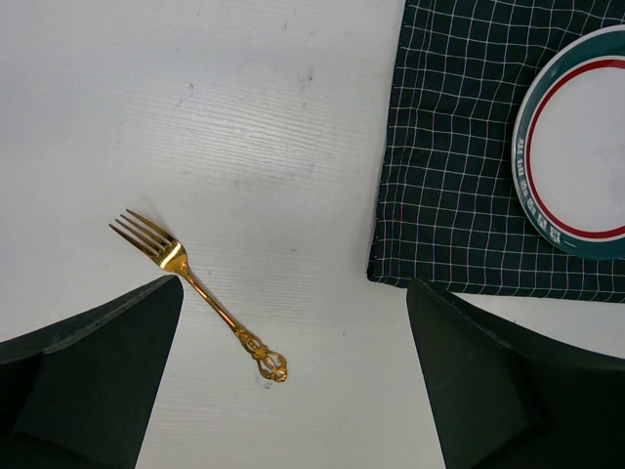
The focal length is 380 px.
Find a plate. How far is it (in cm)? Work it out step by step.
Location: (576, 147)
Edge pixels: (567, 45), (567, 252)
Size in the image = 252 - 45 = 207 px
True size ≈ 17.3 cm
Depth = focal length × true size / size in the image = 380 × 17.3 / 207 = 31.8 cm
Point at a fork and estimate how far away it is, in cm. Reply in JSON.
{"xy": [173, 257], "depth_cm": 32.3}
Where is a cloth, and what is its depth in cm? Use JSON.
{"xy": [459, 147], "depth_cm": 32.8}
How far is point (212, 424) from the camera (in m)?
0.35
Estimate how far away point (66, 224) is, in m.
0.31
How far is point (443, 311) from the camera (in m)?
0.11
